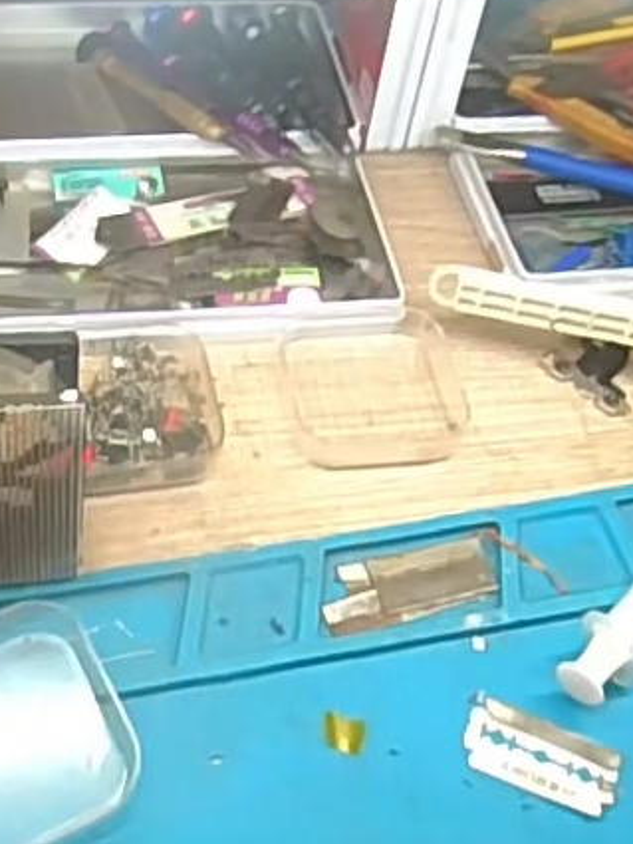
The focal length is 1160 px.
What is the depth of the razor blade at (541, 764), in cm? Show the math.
Opposite edges: (464, 727), (617, 792)
Physical size ≈ 4.8 cm
Apparent size = √((617 − 464)² + (792 − 727)²) = 166 px
Distance from the camera = focal length × physical size / apparent size = 1160 × 4.8 / 166 = 33.5 cm
